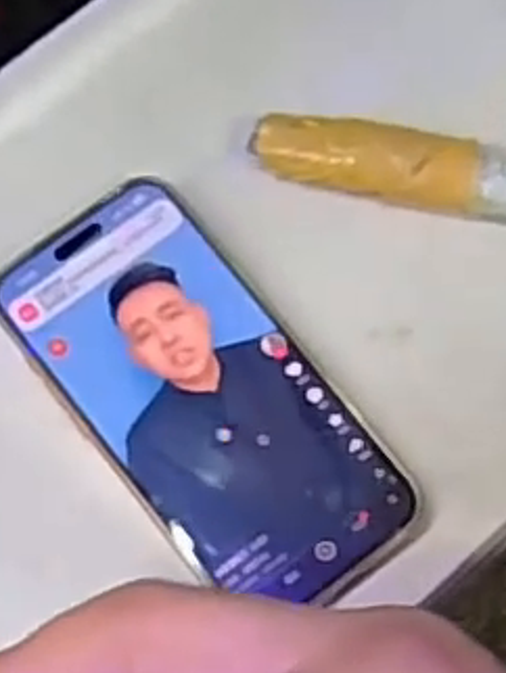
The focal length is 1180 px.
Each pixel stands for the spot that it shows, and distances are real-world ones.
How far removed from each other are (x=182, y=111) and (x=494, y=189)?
0.409 ft

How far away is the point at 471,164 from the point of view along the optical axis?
43.7 cm

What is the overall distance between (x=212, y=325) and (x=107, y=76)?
11.5 centimetres

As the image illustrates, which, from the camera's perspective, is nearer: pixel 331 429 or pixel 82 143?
pixel 331 429

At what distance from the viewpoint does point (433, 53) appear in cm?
48.3

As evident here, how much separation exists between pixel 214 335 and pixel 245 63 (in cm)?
11.6

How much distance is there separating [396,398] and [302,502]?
0.184 ft

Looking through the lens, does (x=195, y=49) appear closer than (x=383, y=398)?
No

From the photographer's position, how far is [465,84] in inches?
18.73

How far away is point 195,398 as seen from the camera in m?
0.42

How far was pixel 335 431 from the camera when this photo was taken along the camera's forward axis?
41.7 centimetres

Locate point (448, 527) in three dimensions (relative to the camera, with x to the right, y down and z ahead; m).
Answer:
(0.070, 0.068, 0.415)

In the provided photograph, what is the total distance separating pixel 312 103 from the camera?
47.7 centimetres

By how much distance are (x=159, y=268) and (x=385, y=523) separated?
0.411 ft

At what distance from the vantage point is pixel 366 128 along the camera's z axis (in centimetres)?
44.9

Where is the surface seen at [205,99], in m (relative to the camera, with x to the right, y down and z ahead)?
(-0.017, -0.090, 0.477)

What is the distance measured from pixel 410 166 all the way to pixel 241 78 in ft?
0.27

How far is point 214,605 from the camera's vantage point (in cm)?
20.6

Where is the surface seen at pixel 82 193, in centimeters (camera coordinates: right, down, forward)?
(-6.4, -5.3, 47.0)

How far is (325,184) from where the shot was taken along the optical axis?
45.0cm
